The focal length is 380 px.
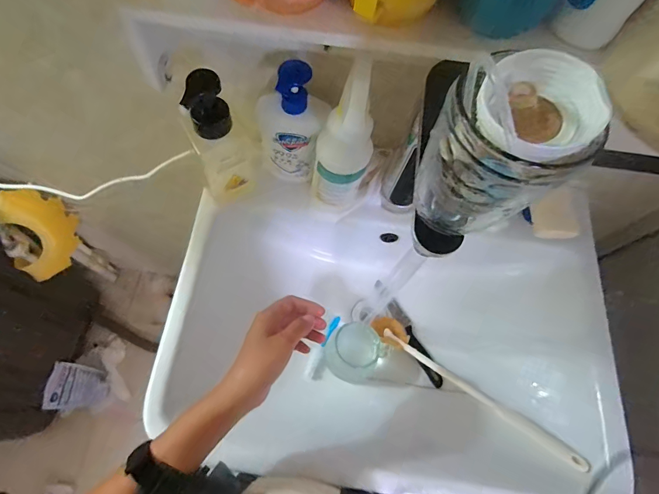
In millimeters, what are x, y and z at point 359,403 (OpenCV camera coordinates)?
(45, 253, 627)

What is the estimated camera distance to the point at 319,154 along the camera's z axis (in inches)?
18.39

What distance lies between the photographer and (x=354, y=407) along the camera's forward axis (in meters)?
0.63

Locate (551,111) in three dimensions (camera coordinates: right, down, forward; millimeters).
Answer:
(130, -80, 241)

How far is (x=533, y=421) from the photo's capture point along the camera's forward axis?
21.69 inches

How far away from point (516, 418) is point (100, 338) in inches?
48.81

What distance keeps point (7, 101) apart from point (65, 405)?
36.11 inches

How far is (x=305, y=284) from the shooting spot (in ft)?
2.10

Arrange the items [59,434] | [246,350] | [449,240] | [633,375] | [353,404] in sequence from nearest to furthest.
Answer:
[449,240]
[246,350]
[353,404]
[633,375]
[59,434]

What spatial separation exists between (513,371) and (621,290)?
0.999ft

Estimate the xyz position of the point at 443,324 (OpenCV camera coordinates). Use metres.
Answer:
(0.186, 0.131, 0.662)

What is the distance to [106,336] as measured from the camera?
4.092 feet

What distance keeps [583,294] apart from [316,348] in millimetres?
393

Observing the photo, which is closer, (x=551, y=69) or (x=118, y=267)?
(x=551, y=69)

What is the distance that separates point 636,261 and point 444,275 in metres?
0.33

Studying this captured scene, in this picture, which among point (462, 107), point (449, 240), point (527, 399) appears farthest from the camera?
point (527, 399)

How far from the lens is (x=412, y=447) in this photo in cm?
60.8

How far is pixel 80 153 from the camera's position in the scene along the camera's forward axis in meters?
0.71

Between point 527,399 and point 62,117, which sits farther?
point 62,117

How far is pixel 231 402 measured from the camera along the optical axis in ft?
1.17

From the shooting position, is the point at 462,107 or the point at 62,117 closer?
the point at 462,107

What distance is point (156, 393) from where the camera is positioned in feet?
1.53

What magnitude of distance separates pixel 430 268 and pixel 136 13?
21.92 inches
